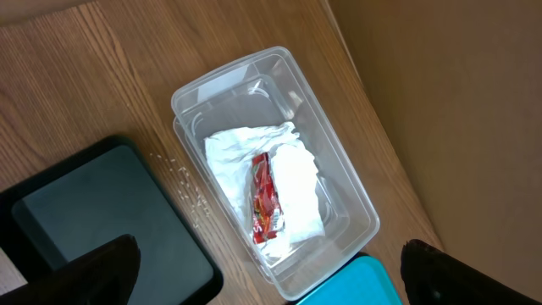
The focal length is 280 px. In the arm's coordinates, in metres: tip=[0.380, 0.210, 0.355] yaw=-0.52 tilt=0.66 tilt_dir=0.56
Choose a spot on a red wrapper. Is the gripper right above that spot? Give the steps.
Red wrapper: pixel (268, 216)
Where the gripper would land: (191, 199)
Error right in the picture ≈ 0.107 m
Error up in the picture ≈ -0.023 m
Picture right, in the arm's axes = (cos(yaw), sin(yaw)) = (cos(-0.52), sin(-0.52)) = (0.868, -0.497)
Picture up, in the arm's axes = (-sin(yaw), cos(yaw)) = (0.497, 0.868)
Move = error right · picture right + error up · picture up = 0.107 · (0.868, -0.497) + (-0.023) · (0.497, 0.868) = (0.081, -0.073) m
Goal = tip + move = (0.380, 0.210) + (0.081, -0.073) = (0.461, 0.137) m
Length of the move = √(0.081² + (-0.073)²) = 0.109 m
Lined up (within 0.02 m)? 0.109 ≥ 0.02, so no
